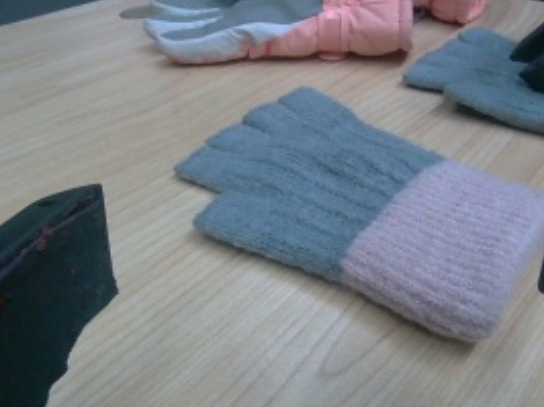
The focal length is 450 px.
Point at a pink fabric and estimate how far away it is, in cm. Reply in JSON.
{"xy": [442, 254], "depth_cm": 15.0}
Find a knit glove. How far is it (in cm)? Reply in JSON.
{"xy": [348, 203], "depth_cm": 18.2}
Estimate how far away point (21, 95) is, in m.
0.31
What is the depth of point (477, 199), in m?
0.17
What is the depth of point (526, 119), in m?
0.24
